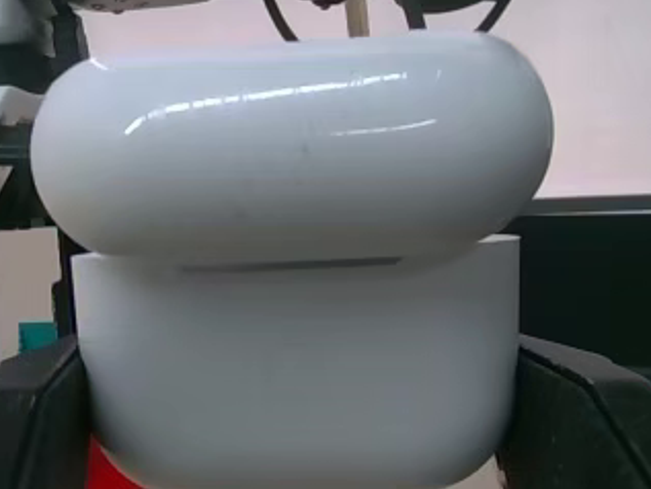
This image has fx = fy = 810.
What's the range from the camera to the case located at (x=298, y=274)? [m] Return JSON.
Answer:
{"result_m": 0.085}
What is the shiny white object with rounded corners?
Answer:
It looks like a charging case for wireless earbuds.
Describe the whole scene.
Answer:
A white, rounded case fills most of the view, with a dark gripper finger on either side of it. Behind it are a pale wall, dark equipment and some black cables along the top. Small patches of red and teal show near the lower left.
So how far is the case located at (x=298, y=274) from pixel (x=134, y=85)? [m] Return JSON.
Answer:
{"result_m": 0.026}
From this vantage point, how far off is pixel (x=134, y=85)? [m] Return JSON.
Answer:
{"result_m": 0.074}
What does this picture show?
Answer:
A close-up of a glossy white earbud case, with its lid tilted open, between two dark gripper fingers.
